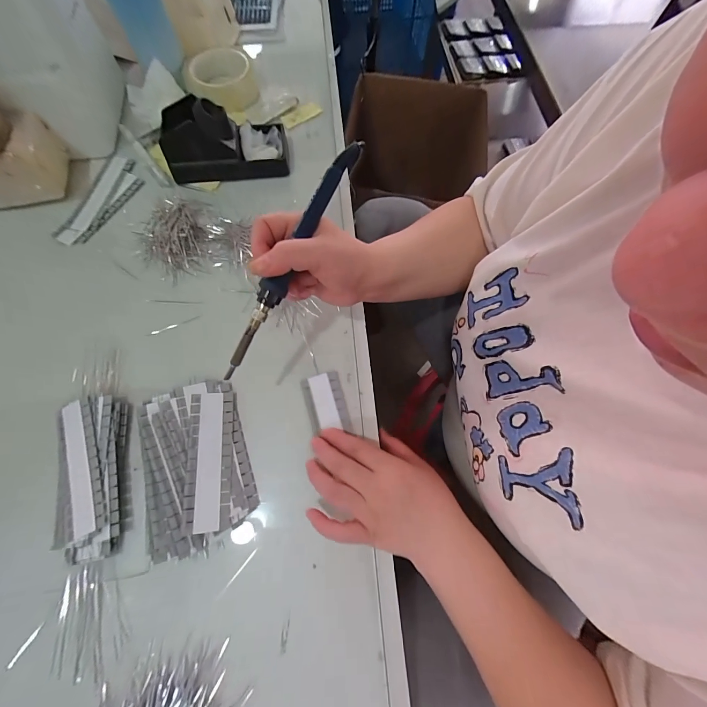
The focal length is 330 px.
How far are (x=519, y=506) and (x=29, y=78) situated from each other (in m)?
0.665

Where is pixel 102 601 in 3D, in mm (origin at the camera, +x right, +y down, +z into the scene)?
(-216, 213, 282)

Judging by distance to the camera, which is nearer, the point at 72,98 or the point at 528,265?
the point at 528,265

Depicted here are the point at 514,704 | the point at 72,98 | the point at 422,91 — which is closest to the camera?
the point at 514,704

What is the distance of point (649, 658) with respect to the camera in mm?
180

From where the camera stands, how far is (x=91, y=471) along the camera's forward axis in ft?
1.002

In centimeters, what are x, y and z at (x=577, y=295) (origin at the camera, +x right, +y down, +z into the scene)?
(15.5, -4.0, 22.6)

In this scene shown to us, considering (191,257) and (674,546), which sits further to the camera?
(191,257)

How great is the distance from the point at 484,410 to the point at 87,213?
1.777ft

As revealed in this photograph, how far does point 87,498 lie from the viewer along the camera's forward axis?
29.7 centimetres

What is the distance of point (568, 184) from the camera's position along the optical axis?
0.225 meters

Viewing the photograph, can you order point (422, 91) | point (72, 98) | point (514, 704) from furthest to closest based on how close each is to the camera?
point (422, 91) → point (72, 98) → point (514, 704)

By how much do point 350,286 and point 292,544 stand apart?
10.39 inches

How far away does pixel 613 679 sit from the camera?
22.0 cm

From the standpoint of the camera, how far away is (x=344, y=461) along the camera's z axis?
0.964ft

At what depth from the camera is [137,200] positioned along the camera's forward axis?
44.1cm

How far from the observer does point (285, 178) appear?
0.453m

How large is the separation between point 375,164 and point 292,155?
0.723 meters

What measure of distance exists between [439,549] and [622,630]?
121 millimetres

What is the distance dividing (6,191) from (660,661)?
0.728 m

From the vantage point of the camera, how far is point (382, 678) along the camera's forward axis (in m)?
0.271

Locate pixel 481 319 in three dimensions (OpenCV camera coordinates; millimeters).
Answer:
(115, -30, 296)

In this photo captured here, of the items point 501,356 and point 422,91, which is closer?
point 501,356
